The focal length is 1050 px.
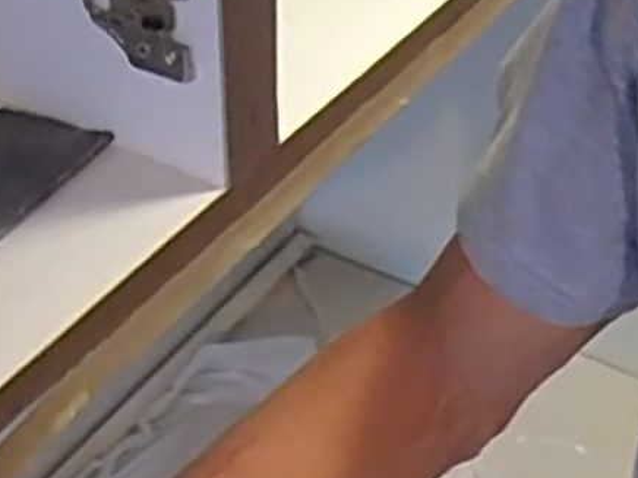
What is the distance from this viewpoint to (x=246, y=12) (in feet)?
1.35

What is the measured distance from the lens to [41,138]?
47.2 centimetres

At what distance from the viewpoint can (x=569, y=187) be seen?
35.1 centimetres

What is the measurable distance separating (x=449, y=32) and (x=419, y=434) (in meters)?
0.26

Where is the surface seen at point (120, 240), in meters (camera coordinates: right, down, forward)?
(-0.078, 0.001, 0.415)

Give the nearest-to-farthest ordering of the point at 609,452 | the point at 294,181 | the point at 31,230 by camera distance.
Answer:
the point at 31,230
the point at 294,181
the point at 609,452

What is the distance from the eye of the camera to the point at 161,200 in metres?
0.43

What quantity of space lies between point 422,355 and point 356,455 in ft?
0.16

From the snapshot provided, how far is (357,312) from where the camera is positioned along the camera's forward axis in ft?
4.19

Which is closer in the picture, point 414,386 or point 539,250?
point 539,250

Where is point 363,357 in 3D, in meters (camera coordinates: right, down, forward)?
(0.019, 0.051, 0.447)

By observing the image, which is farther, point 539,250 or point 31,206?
point 31,206

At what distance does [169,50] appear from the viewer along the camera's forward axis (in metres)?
0.41

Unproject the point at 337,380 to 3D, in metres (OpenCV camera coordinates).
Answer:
(0.008, 0.061, 0.446)

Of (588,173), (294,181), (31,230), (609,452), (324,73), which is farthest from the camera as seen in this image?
(609,452)

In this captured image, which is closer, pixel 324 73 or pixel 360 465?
pixel 360 465

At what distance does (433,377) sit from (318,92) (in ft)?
1.29

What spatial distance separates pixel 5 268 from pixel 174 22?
0.12 m

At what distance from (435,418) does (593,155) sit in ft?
0.49

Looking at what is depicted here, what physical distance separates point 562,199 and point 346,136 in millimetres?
187

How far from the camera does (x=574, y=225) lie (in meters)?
0.36

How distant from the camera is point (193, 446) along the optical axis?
109.2 centimetres

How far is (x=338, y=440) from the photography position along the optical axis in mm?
437
